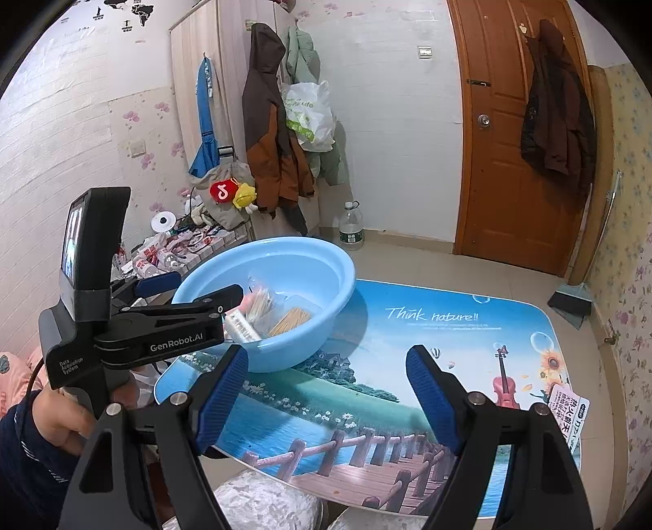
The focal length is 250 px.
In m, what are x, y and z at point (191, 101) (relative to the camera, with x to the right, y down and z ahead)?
(-0.718, -0.940, 0.920)

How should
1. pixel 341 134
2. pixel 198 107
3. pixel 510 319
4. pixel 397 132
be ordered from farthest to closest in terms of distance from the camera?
pixel 341 134 > pixel 397 132 > pixel 198 107 > pixel 510 319

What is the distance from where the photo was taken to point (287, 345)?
0.230 meters

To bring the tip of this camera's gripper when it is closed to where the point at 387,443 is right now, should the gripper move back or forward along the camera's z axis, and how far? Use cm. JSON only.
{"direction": "forward", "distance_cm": 8.7}

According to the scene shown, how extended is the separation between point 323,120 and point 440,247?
1.112 m

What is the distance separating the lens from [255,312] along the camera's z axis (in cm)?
34.6

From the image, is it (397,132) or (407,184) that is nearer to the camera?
(397,132)

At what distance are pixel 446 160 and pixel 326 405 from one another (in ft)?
4.924

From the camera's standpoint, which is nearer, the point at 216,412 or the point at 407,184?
the point at 216,412

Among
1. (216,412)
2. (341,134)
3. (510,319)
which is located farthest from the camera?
(341,134)

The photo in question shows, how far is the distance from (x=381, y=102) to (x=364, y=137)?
0.270 m

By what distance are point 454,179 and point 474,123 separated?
39.2cm

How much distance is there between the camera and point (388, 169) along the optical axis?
1.463 meters

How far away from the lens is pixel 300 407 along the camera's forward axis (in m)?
0.265

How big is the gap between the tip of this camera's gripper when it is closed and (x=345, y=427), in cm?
16.8

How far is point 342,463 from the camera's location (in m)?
0.203

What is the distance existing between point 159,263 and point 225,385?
43.30 inches

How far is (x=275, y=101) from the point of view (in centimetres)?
87.4

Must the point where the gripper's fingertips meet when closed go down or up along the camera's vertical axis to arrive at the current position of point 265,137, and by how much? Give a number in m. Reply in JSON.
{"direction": "up", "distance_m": 0.651}

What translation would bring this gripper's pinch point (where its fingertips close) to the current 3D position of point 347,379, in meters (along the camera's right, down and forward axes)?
(0.025, 0.088, 0.165)

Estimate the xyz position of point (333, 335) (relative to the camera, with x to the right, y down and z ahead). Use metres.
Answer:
(0.009, 0.082, 0.362)

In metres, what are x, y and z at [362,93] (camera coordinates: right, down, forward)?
(0.219, -1.147, 1.219)

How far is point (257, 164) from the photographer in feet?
3.366

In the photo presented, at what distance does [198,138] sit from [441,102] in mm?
1332

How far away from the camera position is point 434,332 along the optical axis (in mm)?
342

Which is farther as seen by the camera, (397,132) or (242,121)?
(397,132)

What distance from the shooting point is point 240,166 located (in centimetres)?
99.5
